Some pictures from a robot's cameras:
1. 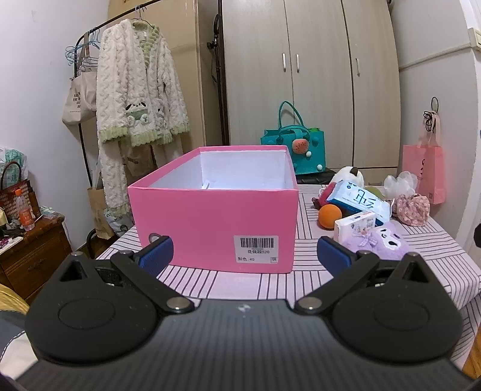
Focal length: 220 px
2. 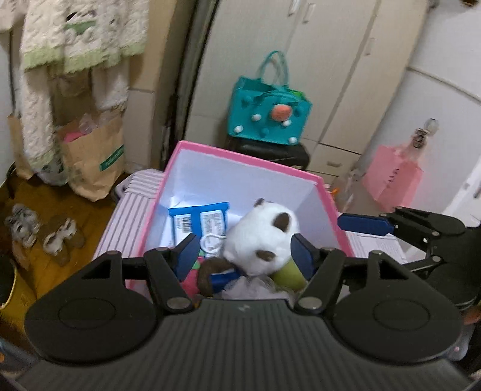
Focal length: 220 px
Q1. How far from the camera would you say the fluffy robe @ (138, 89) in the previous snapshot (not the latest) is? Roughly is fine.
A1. About 876 mm

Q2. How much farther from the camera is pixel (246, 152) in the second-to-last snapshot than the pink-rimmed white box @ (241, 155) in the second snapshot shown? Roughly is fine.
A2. 209 mm

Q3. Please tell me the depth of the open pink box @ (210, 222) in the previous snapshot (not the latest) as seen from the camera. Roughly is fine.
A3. About 246 mm

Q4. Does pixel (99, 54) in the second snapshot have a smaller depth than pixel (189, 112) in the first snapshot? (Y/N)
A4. Y

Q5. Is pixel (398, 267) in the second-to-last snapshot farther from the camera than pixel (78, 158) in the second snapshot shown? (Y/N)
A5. N

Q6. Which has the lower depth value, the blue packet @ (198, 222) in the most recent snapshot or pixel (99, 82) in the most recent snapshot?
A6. The blue packet @ (198, 222) in the most recent snapshot

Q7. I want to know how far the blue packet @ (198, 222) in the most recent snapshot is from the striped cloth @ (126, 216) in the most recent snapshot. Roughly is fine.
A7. About 109 mm

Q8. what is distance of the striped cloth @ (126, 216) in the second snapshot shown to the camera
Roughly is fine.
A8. About 288 mm

